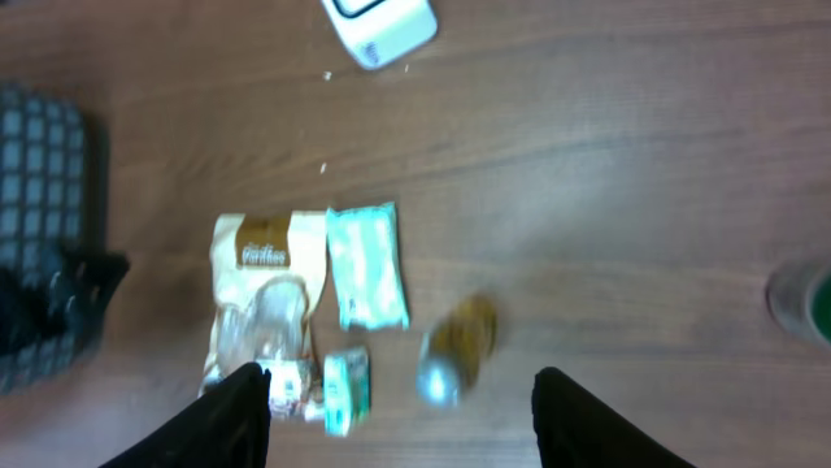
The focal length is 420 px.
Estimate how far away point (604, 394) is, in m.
0.388
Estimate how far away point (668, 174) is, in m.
0.376
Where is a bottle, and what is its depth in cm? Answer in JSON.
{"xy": [460, 339], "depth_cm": 32.0}
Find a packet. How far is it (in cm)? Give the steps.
Location: (361, 234)
Endpoints: (359, 208), (374, 330)
Size in pixels = sqrt((374 - 359)^2 + (330 - 208)^2) = 123 px
True size ≈ 13.0 cm
Depth = focal length * true size / size in pixels = 420 * 13.0 / 123 = 44.4 cm
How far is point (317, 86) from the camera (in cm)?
48.3
